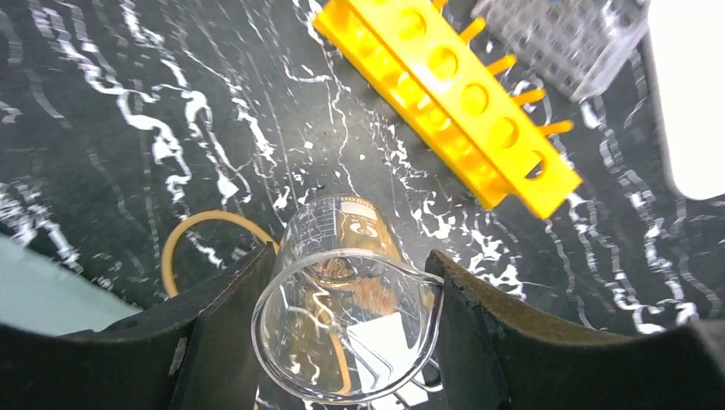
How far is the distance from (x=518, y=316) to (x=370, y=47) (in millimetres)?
281

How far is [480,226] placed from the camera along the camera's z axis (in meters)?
0.353

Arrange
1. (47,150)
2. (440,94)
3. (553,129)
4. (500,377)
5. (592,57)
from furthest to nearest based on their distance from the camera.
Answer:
(592,57), (47,150), (553,129), (440,94), (500,377)

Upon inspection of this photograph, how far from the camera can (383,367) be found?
12.8 cm

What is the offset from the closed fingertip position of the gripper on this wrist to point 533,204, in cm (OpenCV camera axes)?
(12.7, -2.1, 11.0)

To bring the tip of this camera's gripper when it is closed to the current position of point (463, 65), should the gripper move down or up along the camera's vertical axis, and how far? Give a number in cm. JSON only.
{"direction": "up", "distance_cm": 11.3}

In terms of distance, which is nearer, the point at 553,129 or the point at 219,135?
the point at 553,129

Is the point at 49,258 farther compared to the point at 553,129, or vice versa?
the point at 49,258

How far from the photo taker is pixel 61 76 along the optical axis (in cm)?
29.7

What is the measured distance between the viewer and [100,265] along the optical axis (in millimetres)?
315

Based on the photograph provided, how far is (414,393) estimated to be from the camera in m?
0.362

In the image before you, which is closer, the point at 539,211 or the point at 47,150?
the point at 539,211

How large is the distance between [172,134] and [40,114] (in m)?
0.104

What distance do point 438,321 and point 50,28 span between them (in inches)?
14.48

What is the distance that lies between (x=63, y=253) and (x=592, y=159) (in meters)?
0.492

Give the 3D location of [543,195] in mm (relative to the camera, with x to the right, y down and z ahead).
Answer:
(132, -10, 260)

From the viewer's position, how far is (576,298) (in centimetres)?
37.3

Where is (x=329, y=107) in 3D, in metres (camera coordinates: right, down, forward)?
(-0.023, -0.089, 0.325)

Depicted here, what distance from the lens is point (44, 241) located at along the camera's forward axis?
308 mm

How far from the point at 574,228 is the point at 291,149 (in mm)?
286

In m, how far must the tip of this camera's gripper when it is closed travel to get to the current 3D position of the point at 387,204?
0.194

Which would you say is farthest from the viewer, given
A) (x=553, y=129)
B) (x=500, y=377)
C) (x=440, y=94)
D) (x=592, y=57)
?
(x=592, y=57)

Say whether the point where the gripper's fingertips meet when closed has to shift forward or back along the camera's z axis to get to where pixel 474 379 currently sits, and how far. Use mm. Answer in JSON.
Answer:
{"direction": "back", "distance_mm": 61}

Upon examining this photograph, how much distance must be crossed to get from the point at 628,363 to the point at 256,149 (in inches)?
12.21

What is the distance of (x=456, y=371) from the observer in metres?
0.106

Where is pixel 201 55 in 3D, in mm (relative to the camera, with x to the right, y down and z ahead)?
(-130, -128, 308)

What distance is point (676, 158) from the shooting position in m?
0.360
